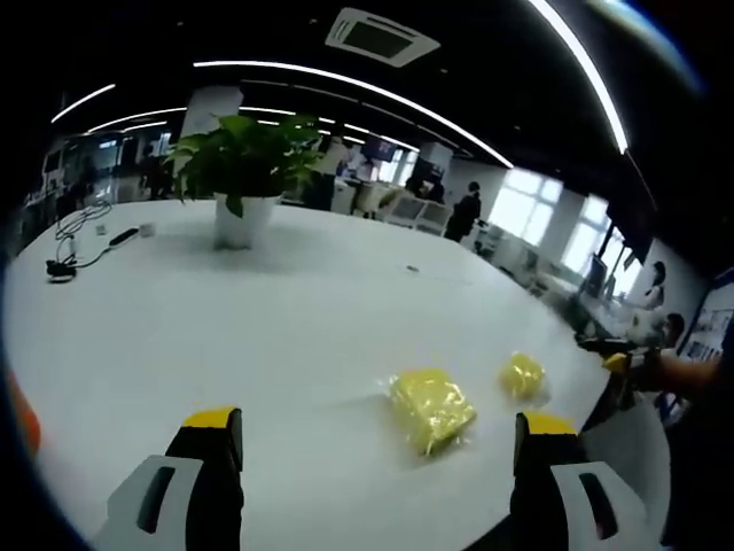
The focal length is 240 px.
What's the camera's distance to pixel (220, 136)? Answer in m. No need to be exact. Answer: 0.30 m.
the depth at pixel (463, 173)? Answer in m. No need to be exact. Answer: 5.46 m.
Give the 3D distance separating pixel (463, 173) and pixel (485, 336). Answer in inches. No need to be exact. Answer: 247 in.
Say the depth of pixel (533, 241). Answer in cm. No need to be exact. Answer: 405 cm.
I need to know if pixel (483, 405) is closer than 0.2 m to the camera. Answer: No.
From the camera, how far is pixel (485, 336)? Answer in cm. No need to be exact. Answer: 49 cm.
